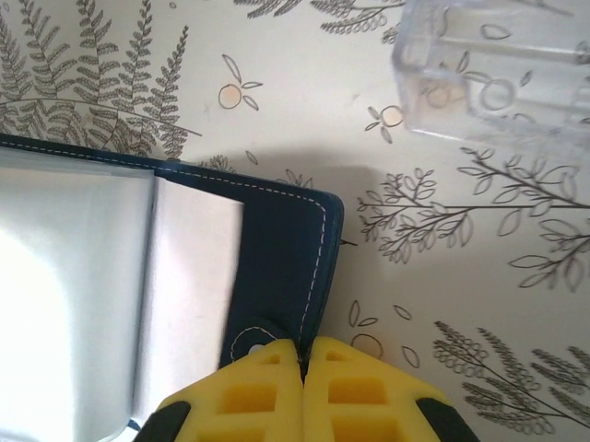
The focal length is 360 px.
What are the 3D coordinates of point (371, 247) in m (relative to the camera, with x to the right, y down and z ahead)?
(0.020, 0.007, 0.099)

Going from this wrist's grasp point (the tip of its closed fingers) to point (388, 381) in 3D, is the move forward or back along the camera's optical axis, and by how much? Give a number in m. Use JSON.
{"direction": "back", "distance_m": 0.024}

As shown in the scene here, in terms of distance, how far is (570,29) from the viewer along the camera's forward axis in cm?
7.9

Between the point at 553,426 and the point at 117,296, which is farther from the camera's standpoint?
the point at 117,296

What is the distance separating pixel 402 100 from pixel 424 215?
0.101ft

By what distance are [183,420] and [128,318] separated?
0.246 ft

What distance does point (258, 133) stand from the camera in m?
0.112

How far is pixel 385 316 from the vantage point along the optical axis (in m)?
0.099

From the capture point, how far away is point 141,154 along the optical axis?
5.17 inches

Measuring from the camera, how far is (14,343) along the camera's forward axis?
0.359ft

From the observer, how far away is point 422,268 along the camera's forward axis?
9.4 cm

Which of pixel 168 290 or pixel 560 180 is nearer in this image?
pixel 560 180

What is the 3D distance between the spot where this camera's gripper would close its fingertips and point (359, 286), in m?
0.025

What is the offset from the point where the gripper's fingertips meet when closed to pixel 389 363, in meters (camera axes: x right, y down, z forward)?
(0.024, 0.004, 0.006)

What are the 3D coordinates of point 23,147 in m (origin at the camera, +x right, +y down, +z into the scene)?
(-0.108, -0.029, 0.140)

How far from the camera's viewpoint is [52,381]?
113mm

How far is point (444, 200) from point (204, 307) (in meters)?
0.078

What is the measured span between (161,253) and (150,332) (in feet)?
0.096

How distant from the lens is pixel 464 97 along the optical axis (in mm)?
88

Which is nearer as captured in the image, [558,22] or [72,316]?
[558,22]

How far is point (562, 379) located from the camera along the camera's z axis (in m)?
0.083

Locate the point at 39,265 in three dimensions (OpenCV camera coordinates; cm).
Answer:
(-7.5, 1.3, 10.3)

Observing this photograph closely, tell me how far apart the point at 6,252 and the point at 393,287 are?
4.31 inches

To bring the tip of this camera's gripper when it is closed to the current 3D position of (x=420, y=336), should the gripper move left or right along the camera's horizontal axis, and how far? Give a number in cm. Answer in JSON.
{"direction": "right", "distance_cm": 3.1}

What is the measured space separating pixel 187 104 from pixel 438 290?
0.322ft
